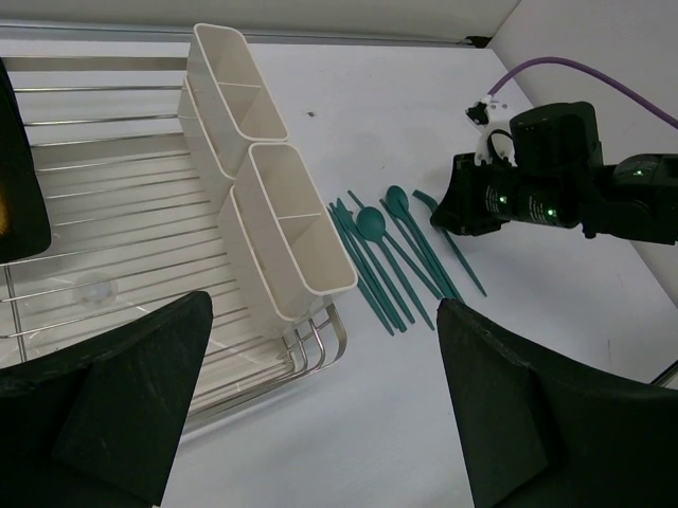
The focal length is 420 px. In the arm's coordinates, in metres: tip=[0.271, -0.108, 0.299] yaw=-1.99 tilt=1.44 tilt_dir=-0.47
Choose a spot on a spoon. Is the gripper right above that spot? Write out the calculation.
Spoon: pixel (371, 219)
Where the gripper would land: (218, 426)
Offset right in the picture: about 0.152 m
Offset up in the picture: about 0.259 m
Picture right, in the arm's axes = (cos(yaw), sin(yaw)) = (cos(-1.99), sin(-1.99)) = (-0.407, -0.913)
Picture up, in the arm's axes = (-sin(yaw), cos(yaw)) = (0.913, -0.407)
Move = offset right * picture right + offset up * picture up = 0.152 * (-0.407, -0.913) + 0.259 * (0.913, -0.407) = (0.175, -0.244) m
Goal = tip + move = (0.271, -0.108) + (0.175, -0.244) = (0.446, -0.352) m
Length of the move = sqrt(0.175^2 + (-0.244)^2) = 0.300 m
Lined up (within 0.02 m)? 0.300 >= 0.02, so no
